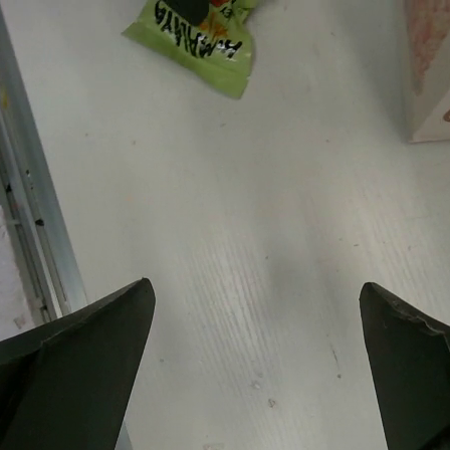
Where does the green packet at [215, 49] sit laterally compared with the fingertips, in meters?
0.033m left.
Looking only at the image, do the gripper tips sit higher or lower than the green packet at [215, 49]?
In the image, the gripper tips appear lower than the green packet at [215, 49].
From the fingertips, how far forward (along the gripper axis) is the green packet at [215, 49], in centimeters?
That'd be 18.3cm.
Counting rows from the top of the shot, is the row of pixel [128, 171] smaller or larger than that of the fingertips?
The row number is smaller for pixel [128, 171].
